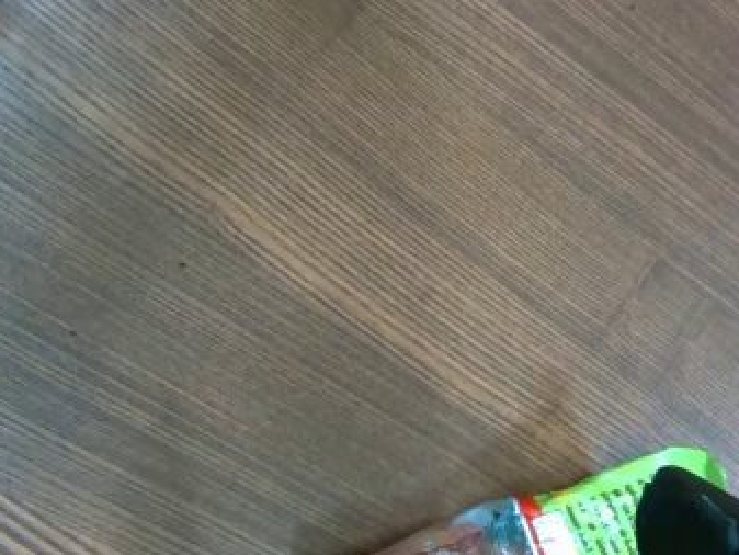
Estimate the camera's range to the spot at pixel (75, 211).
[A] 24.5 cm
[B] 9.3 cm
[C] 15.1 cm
[A] 24.5 cm

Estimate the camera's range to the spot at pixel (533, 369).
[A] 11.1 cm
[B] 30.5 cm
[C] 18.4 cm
[B] 30.5 cm

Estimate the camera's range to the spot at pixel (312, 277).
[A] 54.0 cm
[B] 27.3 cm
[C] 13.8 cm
[B] 27.3 cm

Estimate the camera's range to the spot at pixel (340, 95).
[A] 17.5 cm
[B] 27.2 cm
[B] 27.2 cm

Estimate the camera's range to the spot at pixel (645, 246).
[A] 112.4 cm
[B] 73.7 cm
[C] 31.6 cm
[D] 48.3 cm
[C] 31.6 cm

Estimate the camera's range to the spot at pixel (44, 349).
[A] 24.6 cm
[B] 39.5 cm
[A] 24.6 cm

